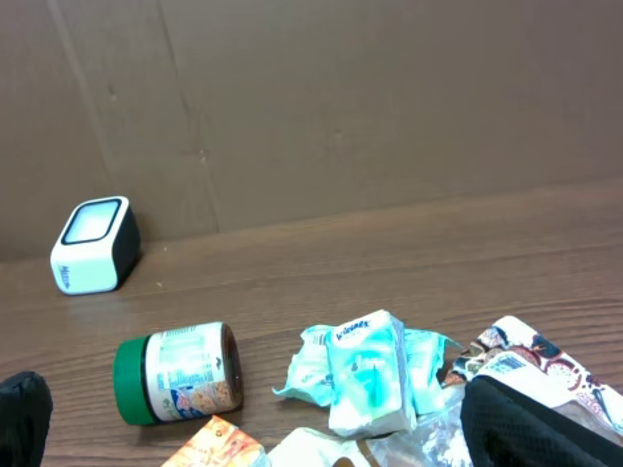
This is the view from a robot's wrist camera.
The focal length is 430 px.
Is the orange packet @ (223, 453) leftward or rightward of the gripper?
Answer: Left
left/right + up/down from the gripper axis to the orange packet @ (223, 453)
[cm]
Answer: Left: 2.3 cm / down: 16.6 cm
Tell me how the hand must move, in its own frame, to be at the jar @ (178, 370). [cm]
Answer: Left: 5.7 cm / down: 13.9 cm / forward: 16.2 cm
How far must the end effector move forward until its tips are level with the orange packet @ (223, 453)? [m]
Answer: 0.118 m
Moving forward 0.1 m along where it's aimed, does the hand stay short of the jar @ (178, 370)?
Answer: Yep
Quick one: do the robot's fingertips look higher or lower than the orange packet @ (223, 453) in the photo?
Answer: Higher
